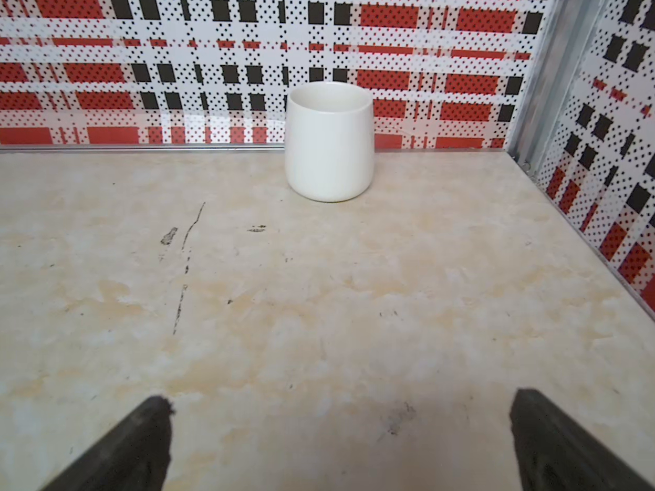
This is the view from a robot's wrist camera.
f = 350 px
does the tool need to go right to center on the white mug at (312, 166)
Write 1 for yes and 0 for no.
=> 0
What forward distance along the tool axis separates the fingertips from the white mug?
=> 26.1 centimetres
